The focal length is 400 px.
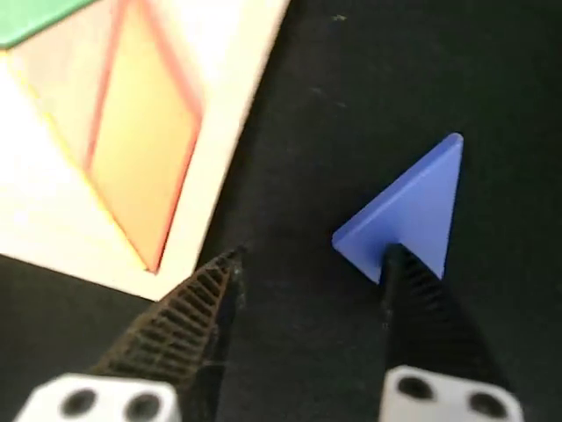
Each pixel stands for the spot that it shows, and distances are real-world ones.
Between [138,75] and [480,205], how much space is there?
105 millimetres

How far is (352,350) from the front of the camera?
145mm

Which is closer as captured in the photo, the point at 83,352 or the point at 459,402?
the point at 459,402

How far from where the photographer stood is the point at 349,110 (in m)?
0.111

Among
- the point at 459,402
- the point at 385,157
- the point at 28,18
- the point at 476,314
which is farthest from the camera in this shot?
the point at 476,314

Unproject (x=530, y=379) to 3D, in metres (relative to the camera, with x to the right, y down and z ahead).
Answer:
(0.096, 0.066, 0.150)

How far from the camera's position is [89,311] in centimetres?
13.9

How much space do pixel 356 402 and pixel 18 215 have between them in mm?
136

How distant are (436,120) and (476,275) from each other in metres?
0.055

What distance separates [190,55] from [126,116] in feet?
0.076

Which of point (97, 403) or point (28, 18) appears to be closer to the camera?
point (97, 403)

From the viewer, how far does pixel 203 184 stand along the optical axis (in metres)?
0.115

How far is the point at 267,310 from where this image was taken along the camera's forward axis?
5.46 inches

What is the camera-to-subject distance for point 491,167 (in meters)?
0.117

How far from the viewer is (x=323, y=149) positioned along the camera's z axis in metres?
0.115

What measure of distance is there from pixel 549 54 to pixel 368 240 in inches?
2.71

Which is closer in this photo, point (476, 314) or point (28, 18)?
point (28, 18)

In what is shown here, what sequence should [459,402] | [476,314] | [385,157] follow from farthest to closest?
[476,314] > [385,157] > [459,402]

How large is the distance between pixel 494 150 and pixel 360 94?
43 mm

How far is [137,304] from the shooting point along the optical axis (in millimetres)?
138

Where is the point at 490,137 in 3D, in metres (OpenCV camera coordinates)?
(0.061, -0.019, 0.113)

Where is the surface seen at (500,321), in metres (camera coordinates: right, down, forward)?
(0.078, 0.040, 0.139)

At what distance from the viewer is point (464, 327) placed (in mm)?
90
